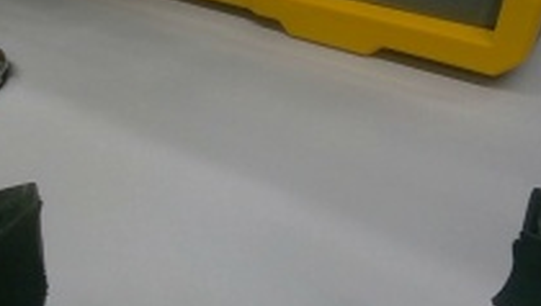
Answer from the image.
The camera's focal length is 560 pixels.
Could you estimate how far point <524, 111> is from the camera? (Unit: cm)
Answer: approximately 28.0 centimetres
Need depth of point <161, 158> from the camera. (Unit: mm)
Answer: approximately 249 millimetres
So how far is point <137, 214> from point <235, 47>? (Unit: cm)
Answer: approximately 14.2 centimetres
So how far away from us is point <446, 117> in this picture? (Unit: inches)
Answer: approximately 10.9 inches
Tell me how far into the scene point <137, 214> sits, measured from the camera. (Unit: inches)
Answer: approximately 8.7 inches
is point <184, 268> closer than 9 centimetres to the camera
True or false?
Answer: false
